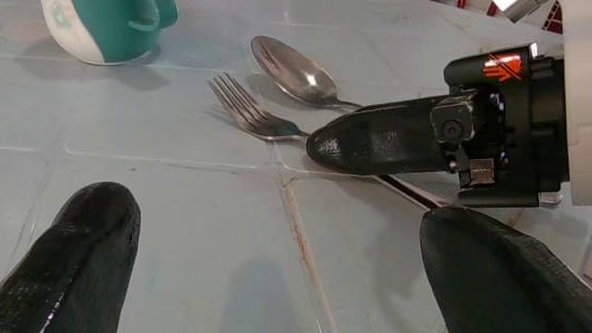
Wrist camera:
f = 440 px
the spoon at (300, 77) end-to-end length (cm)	7.1
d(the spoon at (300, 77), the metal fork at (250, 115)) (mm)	43
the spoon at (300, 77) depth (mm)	258
